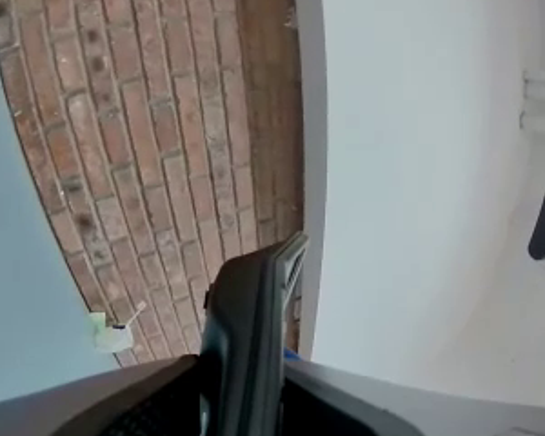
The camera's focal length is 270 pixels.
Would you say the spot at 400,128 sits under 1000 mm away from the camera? Yes.
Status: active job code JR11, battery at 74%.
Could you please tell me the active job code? The active job code is JR11.
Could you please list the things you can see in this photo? I can see a brick surface, a black gripper, plain pale surfaces, a small white and pale green item, a bit of blue, and part of a dark object at the right edge.
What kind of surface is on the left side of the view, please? A reddish-brown brick surface
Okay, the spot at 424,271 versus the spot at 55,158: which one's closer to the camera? The spot at 55,158.
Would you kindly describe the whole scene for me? The view is tilted, with a reddish-brown brick surface on the left and a smooth white surface on the right. A black gripper reaches in from the bottom, and a small white and pale green item sits by the edge of the bricks. Part of a dark object shows at the right edge.
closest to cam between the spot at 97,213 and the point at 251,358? The point at 251,358.
